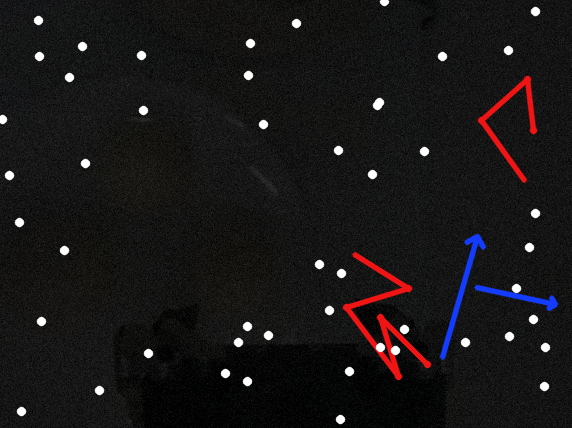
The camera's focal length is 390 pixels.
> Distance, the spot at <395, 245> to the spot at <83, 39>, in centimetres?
41.1 cm
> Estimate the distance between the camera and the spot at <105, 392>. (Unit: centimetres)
30.7 cm
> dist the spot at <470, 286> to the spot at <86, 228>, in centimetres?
42.5 cm
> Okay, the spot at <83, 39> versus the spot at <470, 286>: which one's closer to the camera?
the spot at <83, 39>
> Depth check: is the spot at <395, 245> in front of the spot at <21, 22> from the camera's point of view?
no
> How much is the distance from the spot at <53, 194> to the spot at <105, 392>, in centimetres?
17.1 cm
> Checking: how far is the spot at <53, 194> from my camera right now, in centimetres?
30.5 cm
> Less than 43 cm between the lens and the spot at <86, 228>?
yes
